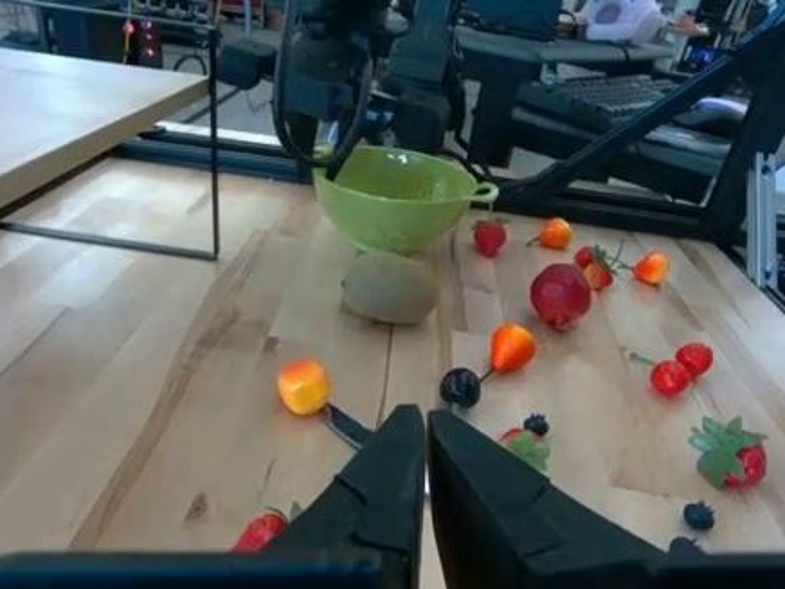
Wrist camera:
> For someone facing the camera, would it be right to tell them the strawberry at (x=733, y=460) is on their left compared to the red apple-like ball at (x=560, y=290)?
yes
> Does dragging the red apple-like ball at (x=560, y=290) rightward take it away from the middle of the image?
yes
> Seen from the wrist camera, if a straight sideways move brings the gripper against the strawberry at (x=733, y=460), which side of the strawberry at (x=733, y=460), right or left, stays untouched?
right
